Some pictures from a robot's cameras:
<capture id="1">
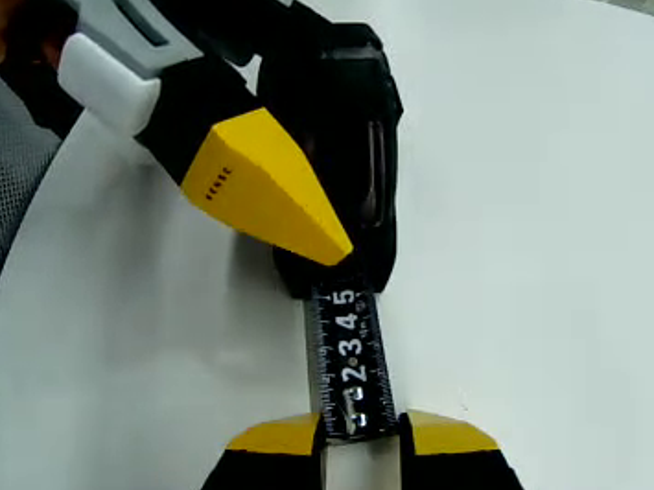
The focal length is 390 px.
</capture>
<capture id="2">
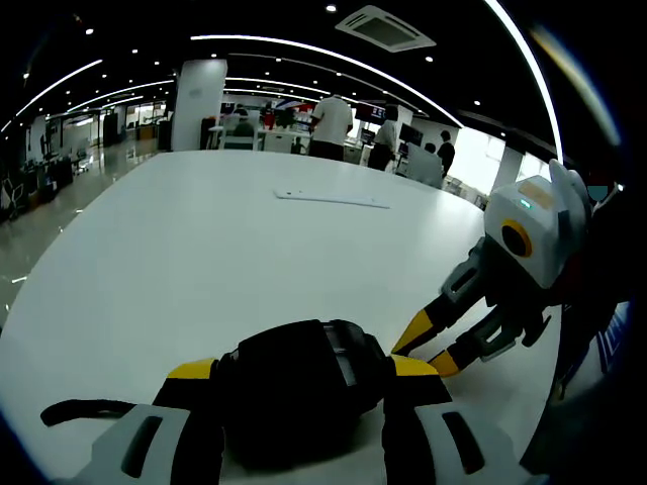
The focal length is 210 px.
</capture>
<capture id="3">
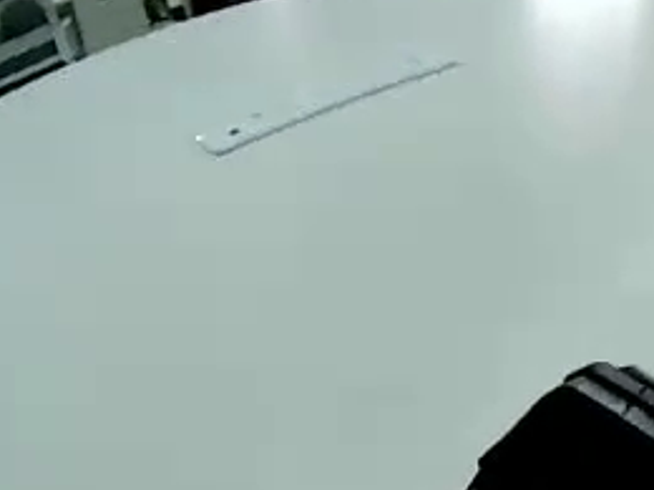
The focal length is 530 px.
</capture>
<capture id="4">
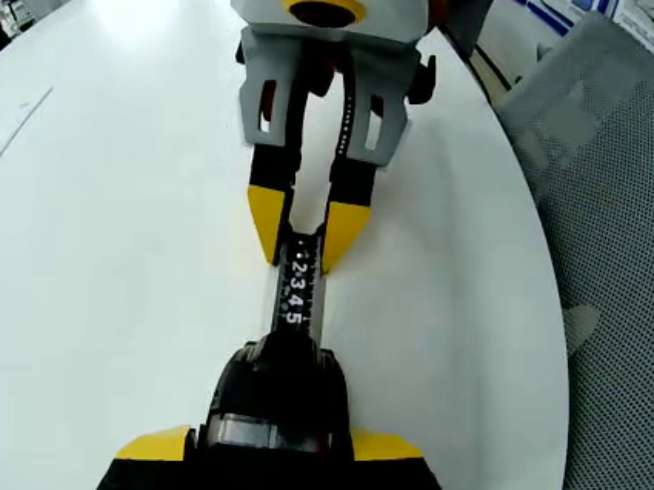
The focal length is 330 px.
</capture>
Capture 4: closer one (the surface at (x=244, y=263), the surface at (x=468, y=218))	the surface at (x=244, y=263)
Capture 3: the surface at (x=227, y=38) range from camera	83 centimeters
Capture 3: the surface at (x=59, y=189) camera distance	45 centimeters
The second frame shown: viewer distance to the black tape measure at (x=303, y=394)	7 centimeters
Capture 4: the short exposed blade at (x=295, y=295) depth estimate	18 centimeters
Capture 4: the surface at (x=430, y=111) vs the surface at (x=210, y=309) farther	the surface at (x=430, y=111)
